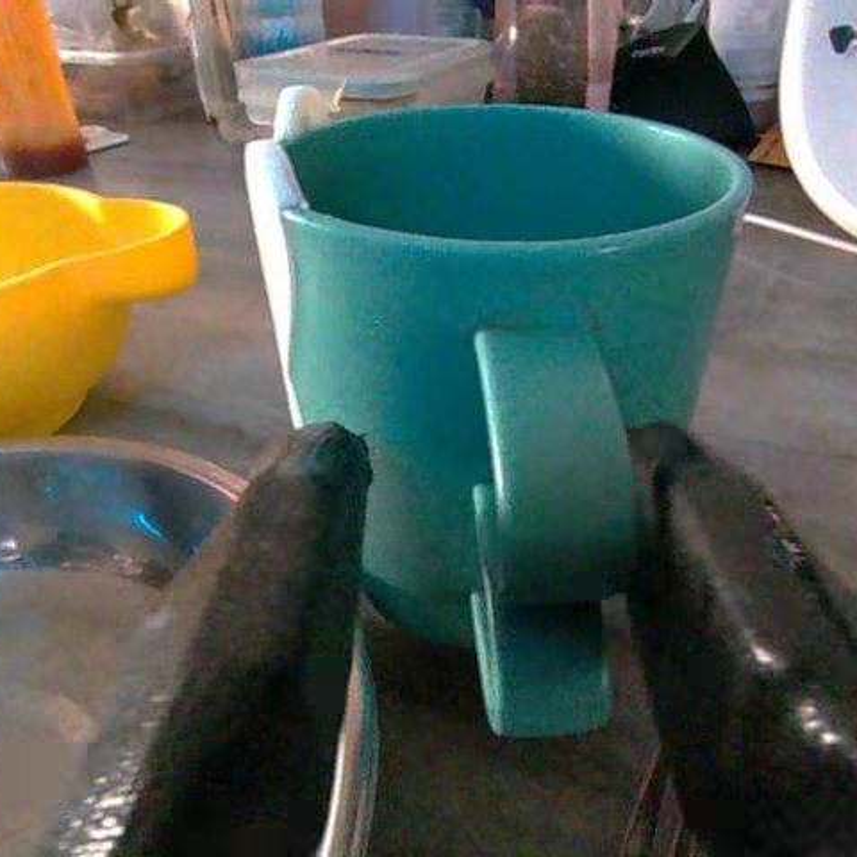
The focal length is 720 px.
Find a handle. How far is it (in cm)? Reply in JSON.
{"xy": [556, 513], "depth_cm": 7.5}
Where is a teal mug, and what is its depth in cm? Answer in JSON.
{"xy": [497, 277], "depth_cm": 9.4}
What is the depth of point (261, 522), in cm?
7.1
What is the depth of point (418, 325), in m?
0.101
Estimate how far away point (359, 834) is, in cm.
10.3
